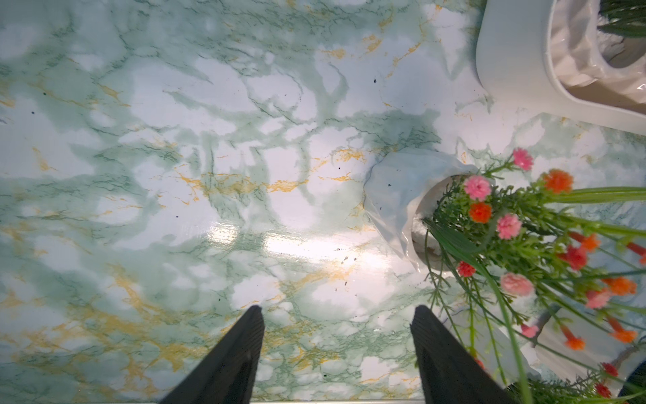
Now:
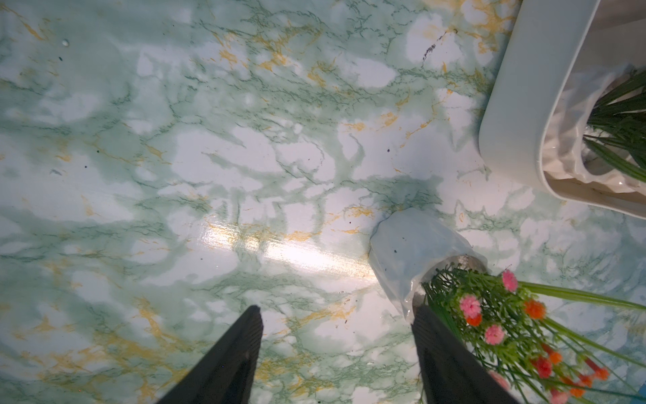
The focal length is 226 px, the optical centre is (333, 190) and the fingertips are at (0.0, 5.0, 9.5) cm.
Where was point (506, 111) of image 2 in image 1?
[504, 14]
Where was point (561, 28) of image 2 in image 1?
out of view
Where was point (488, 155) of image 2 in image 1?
[488, 78]
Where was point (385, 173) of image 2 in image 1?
[374, 109]
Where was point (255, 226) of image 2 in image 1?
[233, 176]
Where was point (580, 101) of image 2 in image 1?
out of view
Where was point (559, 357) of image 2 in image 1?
[594, 241]
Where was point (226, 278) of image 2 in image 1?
[207, 238]
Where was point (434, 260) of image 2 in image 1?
[432, 180]
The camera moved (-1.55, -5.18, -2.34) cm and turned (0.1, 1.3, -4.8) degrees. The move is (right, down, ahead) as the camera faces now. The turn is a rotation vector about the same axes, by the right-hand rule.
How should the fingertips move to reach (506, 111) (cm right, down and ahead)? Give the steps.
Same point in image 1: (504, 14)
Lens distortion: small
Corrected for the turn = (504, 14) rotated by (-0.1, -1.3, 4.8) degrees = (510, 32)
Parallax in y = 32 - 111 = -79 px
Pixels from centre = 32 - 190 = -158 px
Depth = (focal length * move down - pixels from centre * move ahead) / parallax = (226 * (-5.18) - (-158) * (-2.34)) / (-79) = (-1170.68 - 369.72) / (-79) = -1540.4 / (-79) = 19.5 cm
Right of the camera ≈ 14.9 cm
Down from the camera ≈ -6.3 cm
From the fingertips = (right, down, depth) - fingertips = (14.9, -6.3, 19.5) - (0.0, 5.0, 9.5) = (14.9, -11.3, 10.0) cm
Between the fingers? no
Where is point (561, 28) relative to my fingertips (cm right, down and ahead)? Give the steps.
Same point in image 1: out of view, so can't triangulate
Depth by eye ≈ 16.9 cm
Right of the camera ≈ 17.1 cm
Down from the camera ≈ -11.4 cm
From the fingertips = (right, down, depth) - fingertips = (17.1, -11.4, 16.9) - (0.0, 5.0, 9.5) = (17.1, -16.4, 7.4) cm
Between the fingers? no
